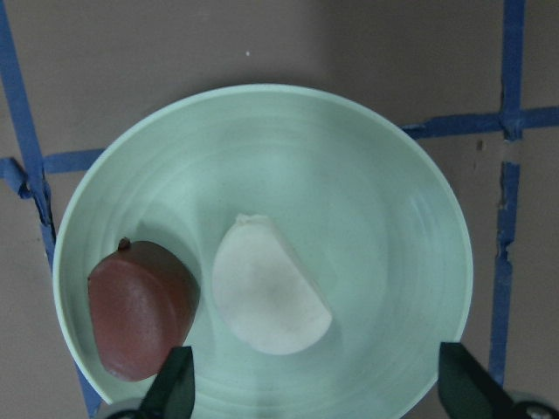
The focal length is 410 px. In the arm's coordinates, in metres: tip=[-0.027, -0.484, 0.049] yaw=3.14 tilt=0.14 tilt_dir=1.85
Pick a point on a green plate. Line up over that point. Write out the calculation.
Green plate: at (385, 192)
Going straight down, the gripper lands at: (307, 322)
Error right in the image ≈ 0.042 m
Error up in the image ≈ 0.054 m
Image right, in the arm's axes = (cos(yaw), sin(yaw)) = (cos(3.14), sin(3.14)) = (-1.000, 0.002)
Image up, in the arm's axes = (-sin(yaw), cos(yaw)) = (-0.002, -1.000)
Move = error right · image right + error up · image up = 0.042 · (-1.000, 0.002) + 0.054 · (-0.002, -1.000) = (-0.042, -0.054) m
Goal = tip + move = (-0.027, -0.484) + (-0.042, -0.054) = (-0.069, -0.538) m
Distance to move = √((-0.042)² + (-0.054)²) = 0.068 m
Lined up before moving (within 0.02 m)? 0.068 ≥ 0.02, so no
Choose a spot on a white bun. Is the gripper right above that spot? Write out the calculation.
White bun: at (270, 296)
Going straight down, the gripper lands at: (307, 322)
Error right in the image ≈ -0.016 m
Error up in the image ≈ 0.013 m
Image right, in the arm's axes = (cos(yaw), sin(yaw)) = (cos(3.14), sin(3.14)) = (-1.000, 0.002)
Image up, in the arm's axes = (-sin(yaw), cos(yaw)) = (-0.002, -1.000)
Move = error right · image right + error up · image up = -0.016 · (-1.000, 0.002) + 0.013 · (-0.002, -1.000) = (0.016, -0.013) m
Goal = tip + move = (-0.027, -0.484) + (0.016, -0.013) = (-0.011, -0.497) m
Distance to move = √(0.016² + (-0.013)²) = 0.021 m
Lined up (within 0.02 m)? 0.021 ≥ 0.02, so no
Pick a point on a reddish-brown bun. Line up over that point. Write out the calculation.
Reddish-brown bun: at (140, 319)
Going straight down, the gripper lands at: (307, 322)
Error right in the image ≈ -0.074 m
Error up in the image ≈ 0.007 m
Image right, in the arm's axes = (cos(yaw), sin(yaw)) = (cos(3.14), sin(3.14)) = (-1.000, 0.002)
Image up, in the arm's axes = (-sin(yaw), cos(yaw)) = (-0.002, -1.000)
Move = error right · image right + error up · image up = -0.074 · (-1.000, 0.002) + 0.007 · (-0.002, -1.000) = (0.074, -0.007) m
Goal = tip + move = (-0.027, -0.484) + (0.074, -0.007) = (0.047, -0.491) m
Distance to move = √(0.074² + (-0.007)²) = 0.074 m
Lined up before moving (within 0.02 m)? 0.074 ≥ 0.02, so no
